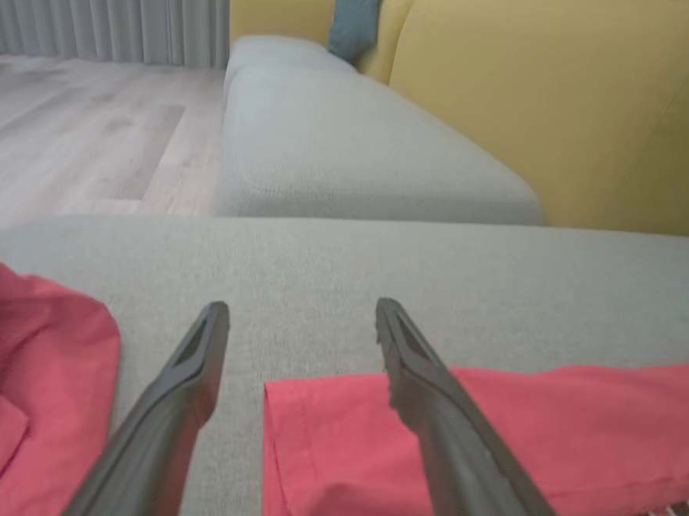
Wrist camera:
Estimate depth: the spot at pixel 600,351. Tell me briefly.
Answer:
28.7 cm.
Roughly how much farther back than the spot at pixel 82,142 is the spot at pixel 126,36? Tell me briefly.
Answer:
It's 151.1 cm deeper.
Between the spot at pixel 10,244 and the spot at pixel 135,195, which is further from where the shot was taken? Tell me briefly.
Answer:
The spot at pixel 135,195 is more distant.
